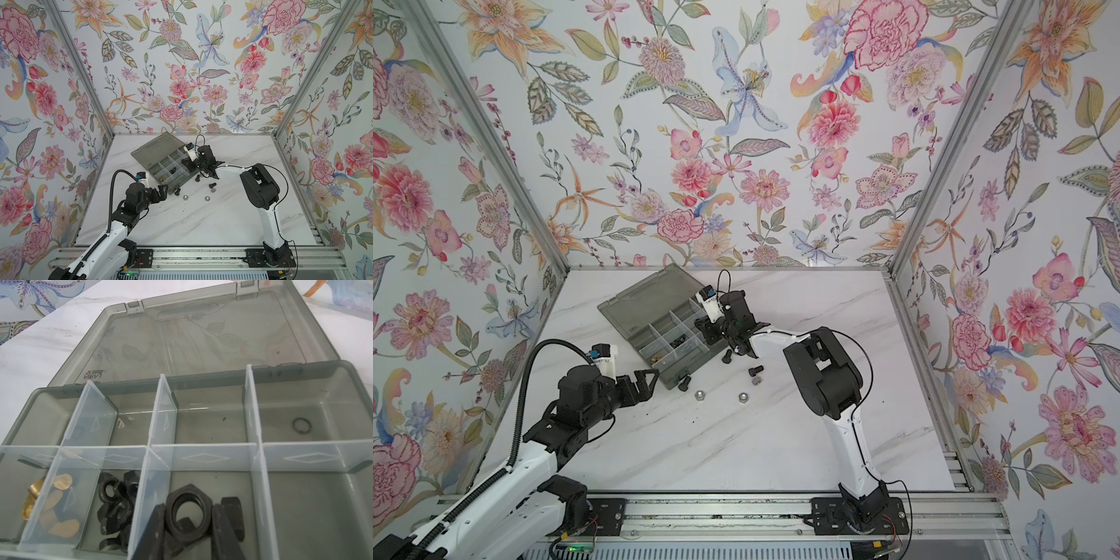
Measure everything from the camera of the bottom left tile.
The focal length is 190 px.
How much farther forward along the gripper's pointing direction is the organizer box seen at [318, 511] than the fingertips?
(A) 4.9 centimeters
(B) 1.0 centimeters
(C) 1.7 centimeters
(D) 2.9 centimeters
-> (D) 2.9 centimeters
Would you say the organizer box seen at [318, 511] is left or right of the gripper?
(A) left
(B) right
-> (B) right
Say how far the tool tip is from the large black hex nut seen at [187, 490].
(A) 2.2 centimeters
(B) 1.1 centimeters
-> (B) 1.1 centimeters
